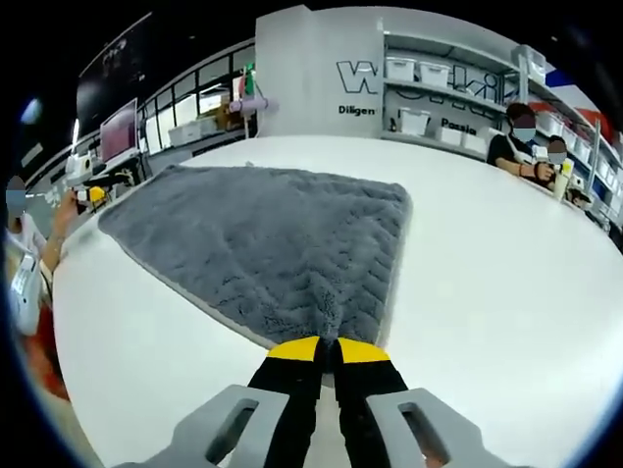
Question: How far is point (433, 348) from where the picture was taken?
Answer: Looks like 0.103 m.

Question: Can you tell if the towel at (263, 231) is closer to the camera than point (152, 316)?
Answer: No

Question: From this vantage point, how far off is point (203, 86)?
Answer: It's about 3.108 m away.

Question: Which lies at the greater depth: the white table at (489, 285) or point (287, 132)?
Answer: Point (287, 132).

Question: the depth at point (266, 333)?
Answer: Roughly 0.124 m from the viewpoint.

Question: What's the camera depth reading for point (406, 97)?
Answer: Its depth is about 1.892 m.

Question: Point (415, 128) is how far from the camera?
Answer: Looks like 1.728 m.

